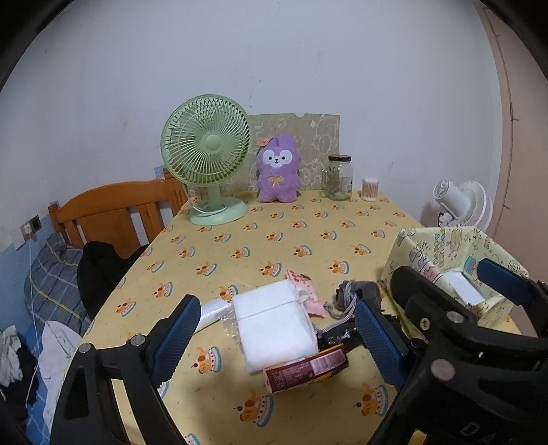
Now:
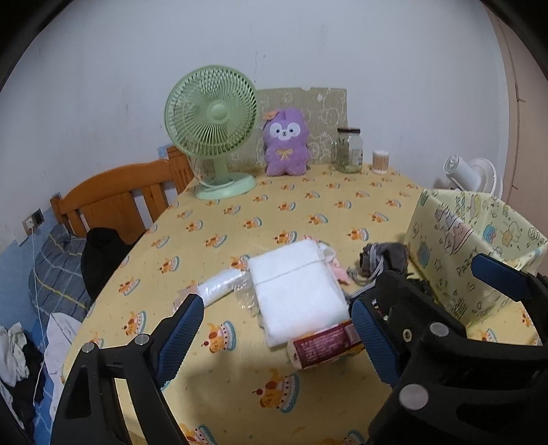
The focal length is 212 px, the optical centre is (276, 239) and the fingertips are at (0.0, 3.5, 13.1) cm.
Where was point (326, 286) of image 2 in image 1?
[298, 324]
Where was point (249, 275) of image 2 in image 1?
[234, 309]
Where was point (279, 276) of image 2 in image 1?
[258, 314]
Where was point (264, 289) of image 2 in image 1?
[245, 324]
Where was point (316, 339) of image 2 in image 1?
[284, 369]
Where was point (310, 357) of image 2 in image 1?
[279, 384]
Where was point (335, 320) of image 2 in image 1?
[303, 354]
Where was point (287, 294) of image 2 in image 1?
[264, 330]
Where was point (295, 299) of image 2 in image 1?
[271, 334]
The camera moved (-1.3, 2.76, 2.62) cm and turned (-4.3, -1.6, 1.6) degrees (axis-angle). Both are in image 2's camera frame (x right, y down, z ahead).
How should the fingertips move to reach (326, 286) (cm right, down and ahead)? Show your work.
Same point in image 1: (298, 324)
Lens distortion: small
With the camera's turn undone = (298, 324) rotated by (4.3, 1.6, -1.6) degrees = (305, 306)
Disparity in x = 305 − 326 = -21 px
Pixels from centre = 305 − 276 = 29 px
Depth = (focal length × move right − pixels from centre × move ahead) ÷ disparity = (212 × (-1.3) − 29 × 2.62) ÷ (-21) = (-275.6 − 75.98) ÷ (-21) = -351.58 ÷ (-21) = 16.7 cm
Right of the camera ≈ 4.1 cm
Down from the camera ≈ 3.9 cm
From the fingertips = (right, down, depth) − fingertips = (4.1, 3.9, 16.7) − (0.0, 3.5, 13.1) = (4.1, 0.4, 3.6) cm
Would closing now pinch that exact spot? no
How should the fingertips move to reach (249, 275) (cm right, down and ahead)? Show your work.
Same point in image 1: (234, 309)
Lens distortion: too large to triangulate
Depth by eye ≈ 24.3 cm
Right of the camera = (x − centre x) × depth ÷ focal length = (249 − 276) × 24.3 ÷ 212 = -3.1 cm
Down from the camera = (y − centre y) × depth ÷ focal length = (275 − 239) × 24.3 ÷ 212 = 4.1 cm
From the fingertips = (right, down, depth) − fingertips = (-3.1, 4.1, 24.3) − (0.0, 3.5, 13.1) = (-3.1, 0.6, 11.2) cm
Would closing now pinch that exact spot? no
